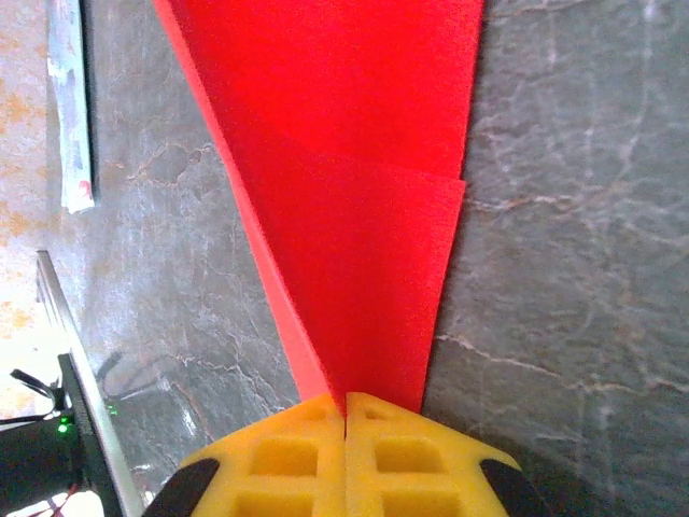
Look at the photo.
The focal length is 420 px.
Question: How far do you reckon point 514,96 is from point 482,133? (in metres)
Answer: It comes to 0.007 metres.

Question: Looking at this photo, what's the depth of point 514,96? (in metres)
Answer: Depth: 0.068 metres.

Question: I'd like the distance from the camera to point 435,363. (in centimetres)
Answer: Estimated at 8.2 centimetres.

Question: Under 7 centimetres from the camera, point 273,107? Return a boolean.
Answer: False

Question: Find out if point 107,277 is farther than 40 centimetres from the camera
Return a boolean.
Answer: False

